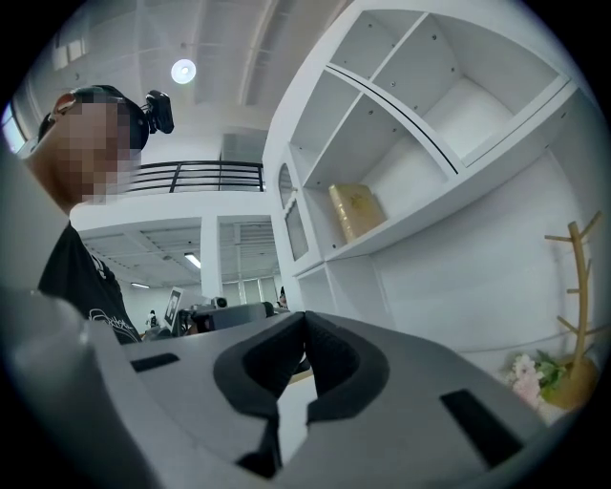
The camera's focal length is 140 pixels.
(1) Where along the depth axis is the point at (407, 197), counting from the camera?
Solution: I'd say 42.3 centimeters.
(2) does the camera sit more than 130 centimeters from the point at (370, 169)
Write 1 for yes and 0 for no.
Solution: 0
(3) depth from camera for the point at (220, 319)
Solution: Roughly 13.6 centimeters.
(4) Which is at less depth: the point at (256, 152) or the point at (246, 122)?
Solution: The point at (246, 122) is nearer the lens.
